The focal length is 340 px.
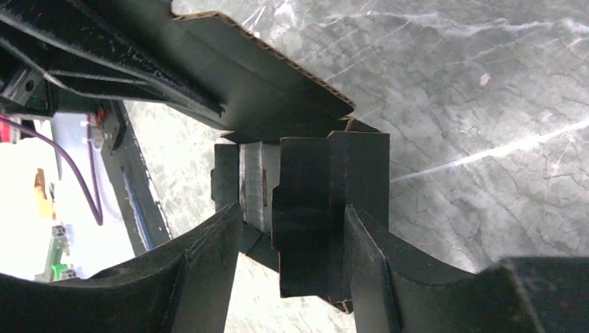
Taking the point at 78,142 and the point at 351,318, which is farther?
the point at 78,142

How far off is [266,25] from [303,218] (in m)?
0.175

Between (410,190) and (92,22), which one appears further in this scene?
(410,190)

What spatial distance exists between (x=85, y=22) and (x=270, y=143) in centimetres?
13.0

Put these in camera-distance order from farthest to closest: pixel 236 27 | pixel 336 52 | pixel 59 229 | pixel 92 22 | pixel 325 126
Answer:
pixel 59 229
pixel 336 52
pixel 325 126
pixel 92 22
pixel 236 27

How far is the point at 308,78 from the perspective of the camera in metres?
0.125

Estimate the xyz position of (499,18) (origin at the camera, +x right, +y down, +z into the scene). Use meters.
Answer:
(0.093, -0.067, 0.149)

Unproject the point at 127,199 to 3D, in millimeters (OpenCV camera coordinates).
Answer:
(-241, 48, 494)

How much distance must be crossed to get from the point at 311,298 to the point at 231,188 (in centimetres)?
10.5

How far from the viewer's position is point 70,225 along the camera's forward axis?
2.574ft

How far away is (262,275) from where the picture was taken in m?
0.285

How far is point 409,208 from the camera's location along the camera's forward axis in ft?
0.610

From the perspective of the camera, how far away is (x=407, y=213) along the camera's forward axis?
0.187 m

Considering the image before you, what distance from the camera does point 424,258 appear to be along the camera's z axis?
0.082 metres

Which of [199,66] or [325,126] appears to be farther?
[325,126]

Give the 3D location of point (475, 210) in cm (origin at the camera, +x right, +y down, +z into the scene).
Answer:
(8.9, 2.2, 16.1)

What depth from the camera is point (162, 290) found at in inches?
2.61

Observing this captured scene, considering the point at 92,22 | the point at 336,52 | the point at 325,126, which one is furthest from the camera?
the point at 336,52

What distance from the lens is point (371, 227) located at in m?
0.109

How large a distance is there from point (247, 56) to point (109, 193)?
0.527 m

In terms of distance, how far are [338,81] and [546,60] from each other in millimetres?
111

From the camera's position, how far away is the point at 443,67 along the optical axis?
0.168m

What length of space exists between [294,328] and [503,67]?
0.225 m
